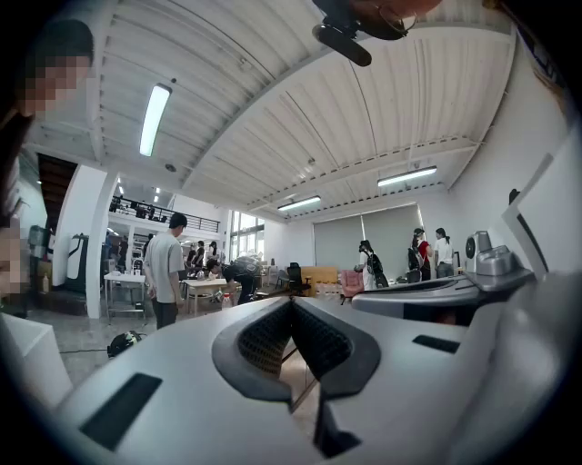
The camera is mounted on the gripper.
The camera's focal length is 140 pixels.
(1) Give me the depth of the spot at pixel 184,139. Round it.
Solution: Close to 6 feet.
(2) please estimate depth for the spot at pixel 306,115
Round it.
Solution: About 5 feet from the camera.
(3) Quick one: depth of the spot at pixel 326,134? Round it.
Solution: Approximately 6 feet.
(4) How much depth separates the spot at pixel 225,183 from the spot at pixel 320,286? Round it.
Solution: 4 feet.
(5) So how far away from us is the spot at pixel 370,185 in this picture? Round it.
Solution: About 11 feet from the camera.
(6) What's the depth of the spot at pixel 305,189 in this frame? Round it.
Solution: About 11 feet from the camera.
